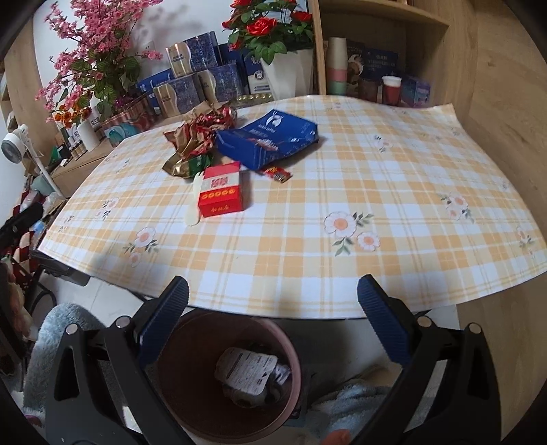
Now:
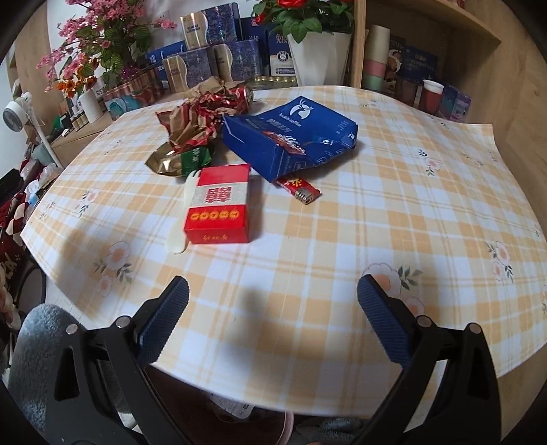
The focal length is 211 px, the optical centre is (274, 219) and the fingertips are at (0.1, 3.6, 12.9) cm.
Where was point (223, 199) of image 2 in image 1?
[223, 184]
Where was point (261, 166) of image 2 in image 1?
[247, 161]
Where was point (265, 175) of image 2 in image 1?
[250, 167]
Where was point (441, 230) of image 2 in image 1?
[391, 187]
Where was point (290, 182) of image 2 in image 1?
[269, 170]
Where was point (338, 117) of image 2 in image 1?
[302, 121]
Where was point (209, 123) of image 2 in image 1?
[206, 137]
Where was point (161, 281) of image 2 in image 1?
[182, 245]
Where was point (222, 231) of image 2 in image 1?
[224, 203]
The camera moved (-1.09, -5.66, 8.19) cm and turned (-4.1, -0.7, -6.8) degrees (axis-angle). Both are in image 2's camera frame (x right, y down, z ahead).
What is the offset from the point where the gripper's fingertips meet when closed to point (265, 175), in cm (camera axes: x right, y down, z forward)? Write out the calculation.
Same point in image 1: (250, 167)
Lens distortion: small
Without the rotation = (250, 167) rotated by (4.1, 0.7, 6.8) degrees = (259, 148)
Shift in y = 148 − 175 = -27 px
Pixels from centre = 148 − 219 = -71 px
Depth = (focal length × move down − pixels from centre × move ahead) / shift = (211 × (-5.66) − (-71) × 8.19) / (-27) = (-1194.26 − (-581.49)) / (-27) = -612.77 / (-27) = 22.7 cm
Right of the camera = (x − centre x) × depth / focal length = (265 − 274) × 22.7 / 211 = -1.0 cm
Down from the camera = (y − centre y) × depth / focal length = (175 − 219) × 22.7 / 211 = -4.7 cm
From the fingertips = (right, down, depth) − fingertips = (-1.0, -4.7, 22.7) − (0.1, 3.6, 12.9) = (-1.1, -8.3, 9.8) cm
Is that point where the fingertips would close? no
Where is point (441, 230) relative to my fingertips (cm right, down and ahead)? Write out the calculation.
Same point in image 1: (391, 187)
Lens distortion: too large to triangulate
Estimated depth ≈ 18.2 cm
Right of the camera ≈ 18.9 cm
Down from the camera ≈ 1.2 cm
From the fingertips = (right, down, depth) − fingertips = (18.9, 1.2, 18.2) − (0.1, 3.6, 12.9) = (18.8, -2.4, 5.3) cm
Is that point where the fingertips would close? no
